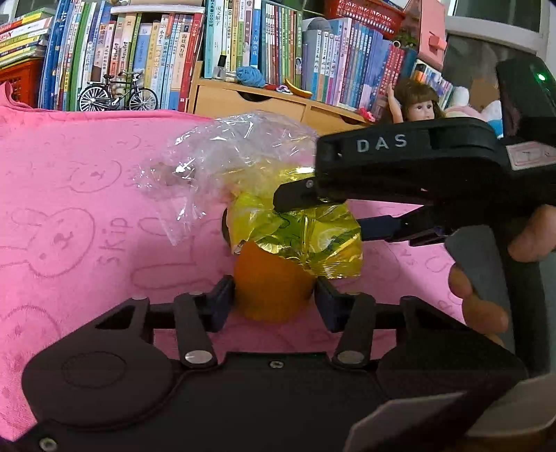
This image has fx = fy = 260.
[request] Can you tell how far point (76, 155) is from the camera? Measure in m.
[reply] Approximately 0.244m
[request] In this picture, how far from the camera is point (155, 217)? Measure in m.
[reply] Approximately 0.199m
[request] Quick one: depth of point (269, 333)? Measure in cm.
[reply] Approximately 14.3cm
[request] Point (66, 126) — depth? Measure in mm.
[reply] Approximately 312mm
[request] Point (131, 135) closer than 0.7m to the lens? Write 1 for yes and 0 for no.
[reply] 1
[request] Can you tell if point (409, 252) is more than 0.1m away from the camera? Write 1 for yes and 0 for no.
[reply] 1
